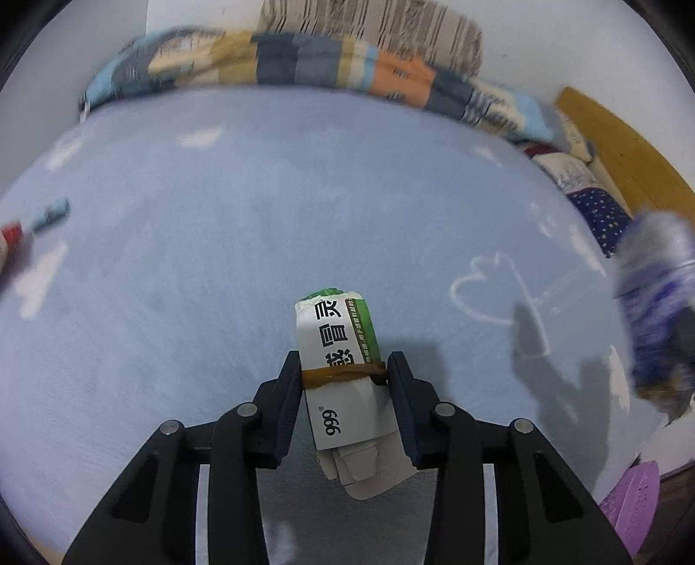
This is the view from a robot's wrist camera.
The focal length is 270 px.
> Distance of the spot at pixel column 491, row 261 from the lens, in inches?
The spot at pixel column 491, row 261 is at a depth of 10.1 inches.
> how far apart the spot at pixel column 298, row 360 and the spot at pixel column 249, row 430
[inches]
Going straight from the spot at pixel column 298, row 360 to the spot at pixel column 249, row 430 covers 1.8 inches.
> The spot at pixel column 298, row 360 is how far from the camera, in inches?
The distance from the camera to the spot at pixel column 298, row 360 is 4.5 inches.
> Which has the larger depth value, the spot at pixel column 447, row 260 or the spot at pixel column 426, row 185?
Comparing how far the spot at pixel column 447, row 260 and the spot at pixel column 426, row 185 are from the camera, the farther is the spot at pixel column 426, row 185.
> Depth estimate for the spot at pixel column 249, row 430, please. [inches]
The distance between the lens and the spot at pixel column 249, row 430 is 2.7 inches.
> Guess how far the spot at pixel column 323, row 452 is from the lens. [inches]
The spot at pixel column 323, row 452 appears at a camera distance of 3.8 inches.
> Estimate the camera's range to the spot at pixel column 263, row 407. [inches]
In this image, the depth of the spot at pixel column 263, row 407 is roughly 3.2 inches.
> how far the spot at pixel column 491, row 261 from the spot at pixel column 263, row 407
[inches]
A straight line from the spot at pixel column 491, row 261 to the spot at pixel column 263, row 407 would be 10.4 inches long.
